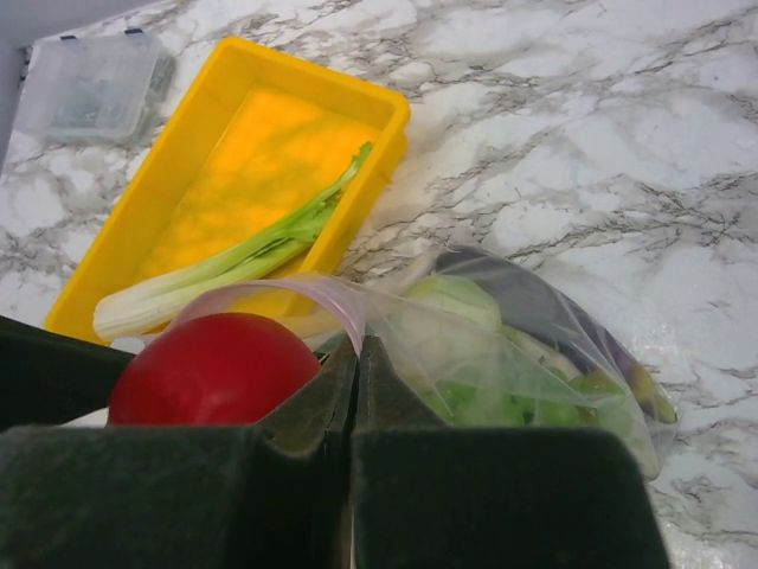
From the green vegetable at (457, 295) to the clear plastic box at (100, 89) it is 57.6cm.
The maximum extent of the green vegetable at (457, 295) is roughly 5.9cm.
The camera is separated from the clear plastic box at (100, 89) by 60.3cm.
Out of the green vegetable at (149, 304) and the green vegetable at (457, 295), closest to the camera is the green vegetable at (457, 295).
